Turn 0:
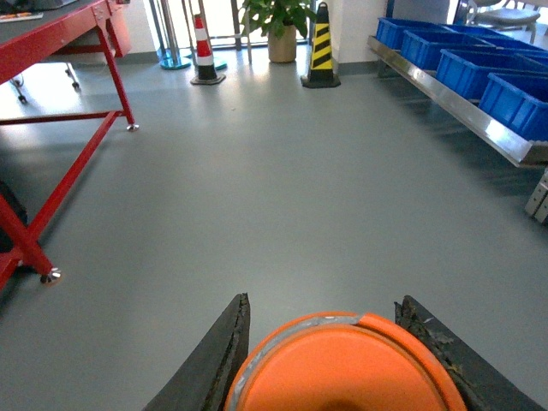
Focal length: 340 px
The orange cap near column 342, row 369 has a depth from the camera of 2.6 in.
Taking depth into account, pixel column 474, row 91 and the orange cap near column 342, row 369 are 84.2 in apart.
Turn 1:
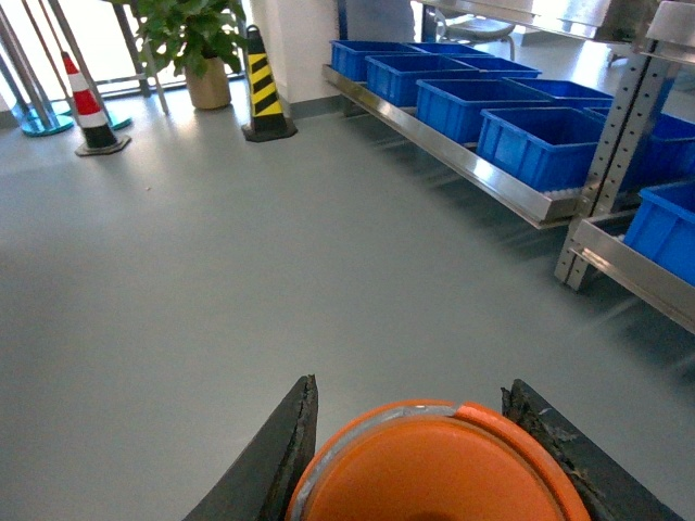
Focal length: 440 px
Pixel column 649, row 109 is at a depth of 45.4 in.
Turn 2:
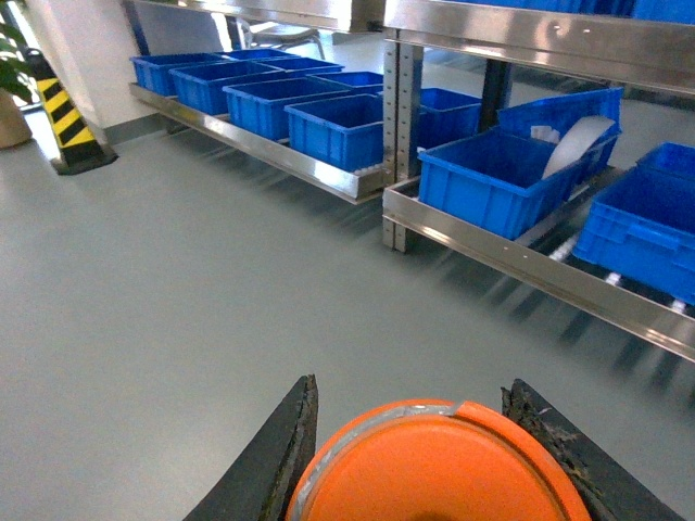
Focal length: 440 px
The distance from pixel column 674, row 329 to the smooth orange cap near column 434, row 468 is 46.4 in.
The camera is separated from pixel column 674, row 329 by 39.0 in.
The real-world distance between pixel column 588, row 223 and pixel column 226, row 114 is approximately 68.9 in.
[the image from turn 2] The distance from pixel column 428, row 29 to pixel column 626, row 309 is 33.1 in.
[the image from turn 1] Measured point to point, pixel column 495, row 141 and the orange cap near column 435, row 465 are 65.8 in apart.
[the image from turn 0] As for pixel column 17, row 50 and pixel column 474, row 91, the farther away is pixel column 474, row 91.
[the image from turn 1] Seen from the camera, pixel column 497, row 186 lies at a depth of 61.7 in.
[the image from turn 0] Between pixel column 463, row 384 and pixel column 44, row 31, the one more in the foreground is pixel column 463, row 384.
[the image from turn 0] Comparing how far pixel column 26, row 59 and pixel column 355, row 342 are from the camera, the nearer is pixel column 355, row 342.
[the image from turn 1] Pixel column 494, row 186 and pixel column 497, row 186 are 0.6 in apart.
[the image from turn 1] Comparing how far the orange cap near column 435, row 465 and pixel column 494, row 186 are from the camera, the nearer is the orange cap near column 435, row 465.
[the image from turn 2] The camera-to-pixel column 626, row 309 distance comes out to 41.4 in.
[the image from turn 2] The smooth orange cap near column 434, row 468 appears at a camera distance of 2.7 in.
